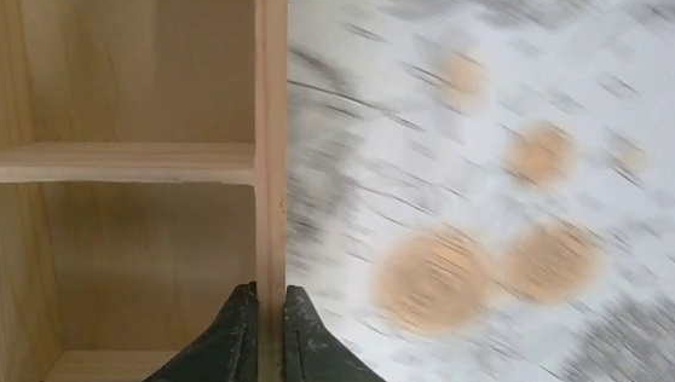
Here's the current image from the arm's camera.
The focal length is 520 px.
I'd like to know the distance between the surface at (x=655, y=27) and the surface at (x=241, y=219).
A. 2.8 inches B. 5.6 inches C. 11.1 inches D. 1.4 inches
B.
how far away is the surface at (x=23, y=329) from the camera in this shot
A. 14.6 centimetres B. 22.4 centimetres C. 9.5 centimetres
A.
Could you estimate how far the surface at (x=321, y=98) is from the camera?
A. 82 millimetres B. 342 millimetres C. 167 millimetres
C.
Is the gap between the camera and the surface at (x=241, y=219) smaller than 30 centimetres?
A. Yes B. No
A.
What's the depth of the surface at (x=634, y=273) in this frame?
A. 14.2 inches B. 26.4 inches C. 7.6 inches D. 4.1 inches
C.
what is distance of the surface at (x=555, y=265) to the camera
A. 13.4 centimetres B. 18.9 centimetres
B.
